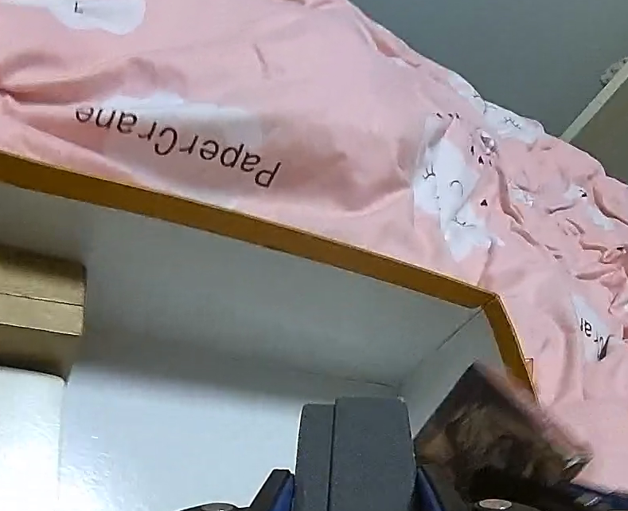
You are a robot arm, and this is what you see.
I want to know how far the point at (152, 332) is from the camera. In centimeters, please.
~33.3 cm
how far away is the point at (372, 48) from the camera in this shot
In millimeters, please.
~645 mm
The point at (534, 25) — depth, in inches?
~78.1 in
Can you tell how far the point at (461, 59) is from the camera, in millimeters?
~2065 mm
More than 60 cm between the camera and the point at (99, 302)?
no
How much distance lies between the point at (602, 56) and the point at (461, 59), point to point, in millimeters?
~593 mm
